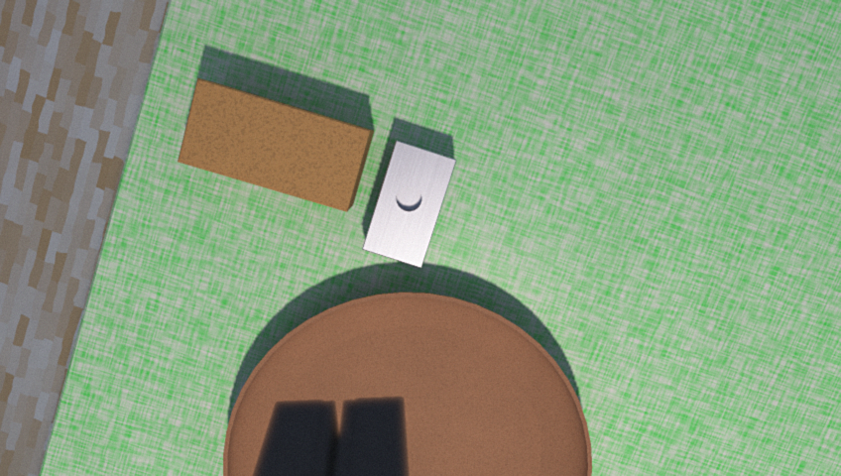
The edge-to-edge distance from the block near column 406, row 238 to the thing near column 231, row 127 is 1.3 centimetres.
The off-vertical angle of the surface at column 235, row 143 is 90°.
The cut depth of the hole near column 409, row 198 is 0.5 centimetres.
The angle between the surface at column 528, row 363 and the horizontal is 32°.
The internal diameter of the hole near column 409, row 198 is 1.4 centimetres.
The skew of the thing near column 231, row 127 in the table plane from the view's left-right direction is 17°.
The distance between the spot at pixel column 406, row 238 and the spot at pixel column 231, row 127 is 10.7 centimetres.
